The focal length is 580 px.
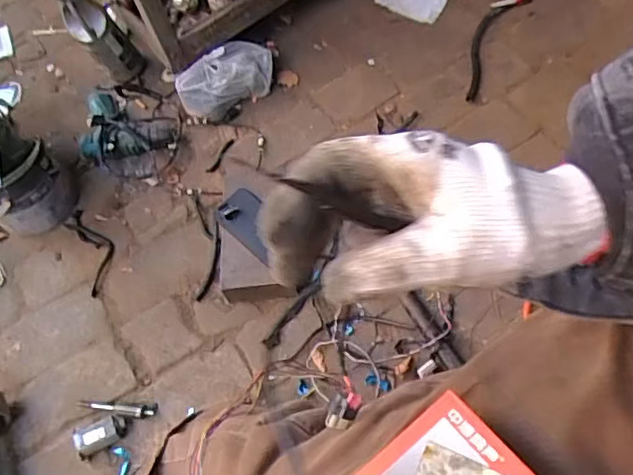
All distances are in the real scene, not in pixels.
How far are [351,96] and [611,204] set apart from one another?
912 mm

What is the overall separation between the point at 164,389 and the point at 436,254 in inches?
28.71

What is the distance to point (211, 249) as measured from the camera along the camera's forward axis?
984 millimetres

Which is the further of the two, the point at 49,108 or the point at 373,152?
the point at 49,108

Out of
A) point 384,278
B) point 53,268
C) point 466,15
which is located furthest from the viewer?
point 466,15

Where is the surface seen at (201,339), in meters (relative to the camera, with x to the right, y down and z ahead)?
(-0.183, 0.161, 0.915)

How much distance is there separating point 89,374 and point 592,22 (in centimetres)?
115.9

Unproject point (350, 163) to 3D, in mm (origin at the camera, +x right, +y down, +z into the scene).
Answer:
(16, -34, 262)

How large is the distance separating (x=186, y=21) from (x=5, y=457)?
79.2 centimetres

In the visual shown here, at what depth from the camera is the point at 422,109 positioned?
3.625 ft

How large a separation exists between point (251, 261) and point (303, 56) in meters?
0.487

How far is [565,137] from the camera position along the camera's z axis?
1.019m

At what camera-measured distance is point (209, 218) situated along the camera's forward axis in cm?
100.8

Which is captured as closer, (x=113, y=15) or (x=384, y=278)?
(x=384, y=278)

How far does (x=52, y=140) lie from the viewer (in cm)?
112.1

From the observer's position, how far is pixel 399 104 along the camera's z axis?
3.620ft

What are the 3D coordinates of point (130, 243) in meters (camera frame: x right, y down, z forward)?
(-0.325, 0.011, 1.007)

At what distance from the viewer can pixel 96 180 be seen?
43.10 inches

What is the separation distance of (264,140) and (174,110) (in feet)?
0.607

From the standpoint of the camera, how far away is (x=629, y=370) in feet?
1.203

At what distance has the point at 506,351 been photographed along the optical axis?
407 millimetres

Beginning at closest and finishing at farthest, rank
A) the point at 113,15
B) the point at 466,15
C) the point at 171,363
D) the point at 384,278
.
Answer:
the point at 384,278
the point at 171,363
the point at 113,15
the point at 466,15

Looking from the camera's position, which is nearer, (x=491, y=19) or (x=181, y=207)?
(x=181, y=207)
